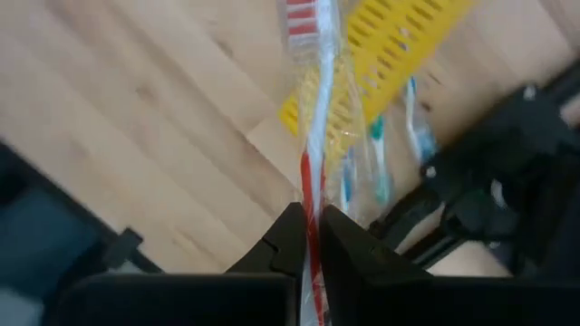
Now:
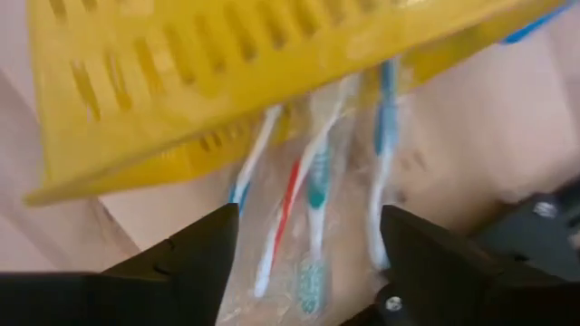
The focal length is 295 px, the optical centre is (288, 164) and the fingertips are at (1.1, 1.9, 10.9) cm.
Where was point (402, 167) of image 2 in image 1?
[424, 87]
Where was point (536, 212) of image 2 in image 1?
[524, 97]
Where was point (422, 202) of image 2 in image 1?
[445, 110]
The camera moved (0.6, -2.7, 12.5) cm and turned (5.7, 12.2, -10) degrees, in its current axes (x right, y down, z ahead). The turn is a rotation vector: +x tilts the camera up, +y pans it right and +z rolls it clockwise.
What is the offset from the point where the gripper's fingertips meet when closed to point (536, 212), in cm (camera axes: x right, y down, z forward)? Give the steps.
Match in image 1: (524, 97)
Lens distortion: small
With the camera's turn undone = (524, 97) rotated by (-5.7, -12.2, 10) degrees = (438, 165)
Parallax in x = 438 - 536 = -98 px
Pixels from centre = 438 - 288 = 150 px
Depth = (focal length * move right - pixels from centre * move ahead) / parallax = (295 * 0.6 - 150 * 12.5) / (-98) = (177 - 1875) / (-98) = -1698 / (-98) = 17.3 cm
Right of the camera ≈ 14.7 cm
Down from the camera ≈ 2.9 cm
Offset = (right, down, depth) - fingertips = (14.7, 2.9, 17.3) - (1.1, 1.9, 10.9) = (13.6, 1.0, 6.4) cm
If I closed now, would that point be between the fingertips? no
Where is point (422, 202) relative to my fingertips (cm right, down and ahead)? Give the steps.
Match in image 1: (445, 110)
Lens distortion: small
With the camera's turn undone = (445, 110) rotated by (-5.7, -12.2, 10) degrees = (375, 163)
Parallax in x = 375 - 422 = -47 px
Pixels from centre = 375 - 288 = 87 px
Depth = (focal length * move right - pixels from centre * move ahead) / parallax = (295 * 0.6 - 87 * 12.5) / (-47) = (177 - 1087.5) / (-47) = -910.5 / (-47) = 19.4 cm
Right of the camera = (x - centre x) * depth / focal length = (422 - 288) * 19.4 / 295 = 8.8 cm
Down from the camera = (y - centre y) * depth / focal length = (202 - 164) * 19.4 / 295 = 2.5 cm
Offset = (right, down, depth) - fingertips = (8.8, 2.5, 19.4) - (1.1, 1.9, 10.9) = (7.7, 0.6, 8.5) cm
If I closed now, would that point be between the fingertips? no
